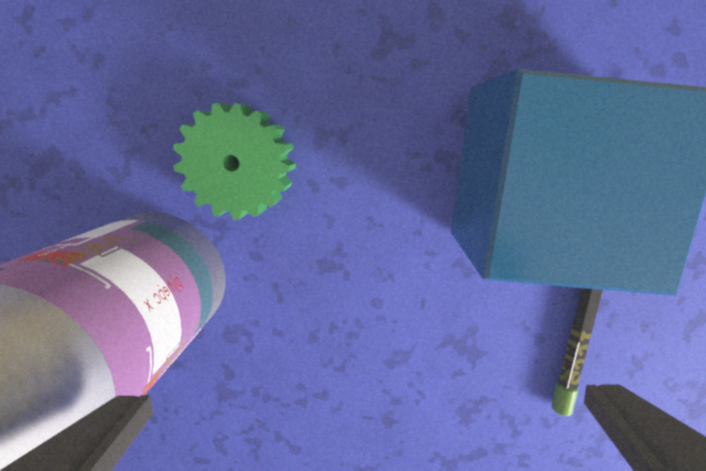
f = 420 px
the gear @ <220, 167> L-R distance from jaws:
6 cm left
gripper-frame in-plane gripper move to the cube @ <585, 179>:
6 cm right, then 5 cm up
L/R of the bottle @ <77, 330> w.r.t. gripper:
left
remaining stroke from fingertips to the gear @ <220, 167>:
8 cm
gripper-frame vertical shift to the gear @ <220, 167>:
4 cm up
the point at <548, 444> relative to gripper:
9 cm right, then 10 cm down, then 9 cm forward
